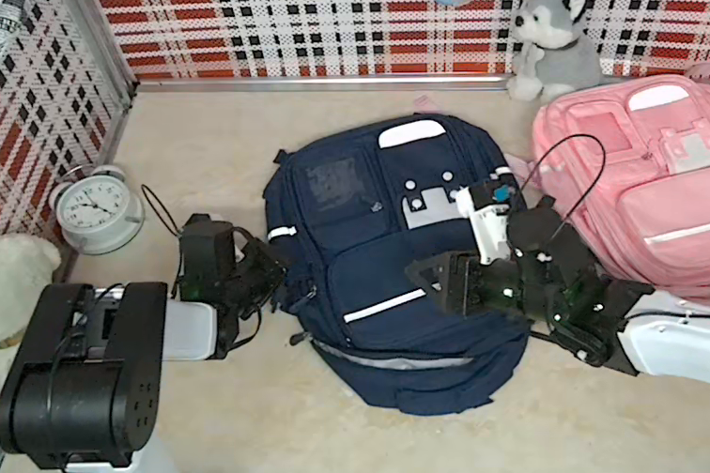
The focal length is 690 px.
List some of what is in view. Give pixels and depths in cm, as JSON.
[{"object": "grey white husky plush", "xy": [553, 59], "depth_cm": 112.8}]
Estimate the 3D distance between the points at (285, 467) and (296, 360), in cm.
13.1
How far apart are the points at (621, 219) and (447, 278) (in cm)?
35.6
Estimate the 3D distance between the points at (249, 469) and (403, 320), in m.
0.256
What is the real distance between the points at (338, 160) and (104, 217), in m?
0.349
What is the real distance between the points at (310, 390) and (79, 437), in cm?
45.1
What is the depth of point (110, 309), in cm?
55.4
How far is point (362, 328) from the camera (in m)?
0.899
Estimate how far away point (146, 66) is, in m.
1.254
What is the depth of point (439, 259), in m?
0.764
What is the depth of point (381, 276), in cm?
94.5
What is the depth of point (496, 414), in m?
0.863
